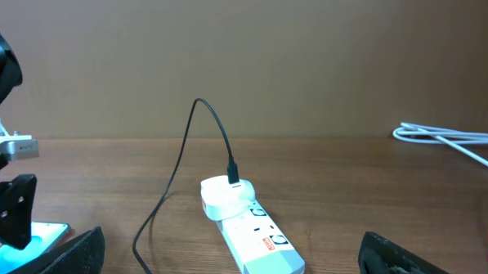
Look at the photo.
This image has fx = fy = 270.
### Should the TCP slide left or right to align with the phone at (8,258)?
Left!

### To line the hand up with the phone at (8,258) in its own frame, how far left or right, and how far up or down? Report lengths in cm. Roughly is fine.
Move 28 centimeters to the left and 19 centimeters down.

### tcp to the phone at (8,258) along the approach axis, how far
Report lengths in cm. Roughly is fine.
About 16 centimeters along the axis.

